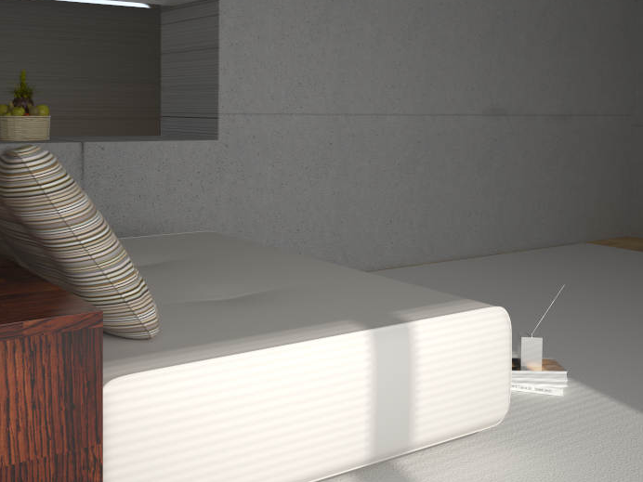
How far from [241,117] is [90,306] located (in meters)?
3.50

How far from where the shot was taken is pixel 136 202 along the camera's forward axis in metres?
5.08

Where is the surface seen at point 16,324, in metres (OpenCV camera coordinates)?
(-0.72, 0.20, 1.94)

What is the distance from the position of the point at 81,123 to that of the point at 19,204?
23.1ft

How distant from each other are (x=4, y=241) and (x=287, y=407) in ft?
4.40

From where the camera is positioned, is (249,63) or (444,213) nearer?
(249,63)

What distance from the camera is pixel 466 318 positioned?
2.94 m

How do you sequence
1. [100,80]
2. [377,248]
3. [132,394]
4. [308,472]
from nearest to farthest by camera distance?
[132,394] → [308,472] → [377,248] → [100,80]

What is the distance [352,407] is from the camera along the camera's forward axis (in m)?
2.65

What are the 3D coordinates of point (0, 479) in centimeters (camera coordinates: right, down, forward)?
(-76, 56, 197)

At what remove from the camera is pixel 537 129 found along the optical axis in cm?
729

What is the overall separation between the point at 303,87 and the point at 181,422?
3.79 metres

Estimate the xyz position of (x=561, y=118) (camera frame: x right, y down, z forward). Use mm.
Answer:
(2167, -1111, 7476)

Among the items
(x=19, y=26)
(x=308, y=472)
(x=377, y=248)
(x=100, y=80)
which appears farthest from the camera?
(x=100, y=80)

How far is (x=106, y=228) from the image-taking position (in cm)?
242

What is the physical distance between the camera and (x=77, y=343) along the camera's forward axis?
6.68 ft

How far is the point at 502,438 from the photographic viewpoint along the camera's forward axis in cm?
322

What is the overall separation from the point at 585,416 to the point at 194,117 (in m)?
3.28

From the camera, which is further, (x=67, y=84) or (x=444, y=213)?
(x=67, y=84)

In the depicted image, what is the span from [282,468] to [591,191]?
6.08 m

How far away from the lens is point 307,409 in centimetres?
254

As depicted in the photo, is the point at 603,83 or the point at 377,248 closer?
the point at 377,248

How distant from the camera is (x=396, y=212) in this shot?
21.0 feet
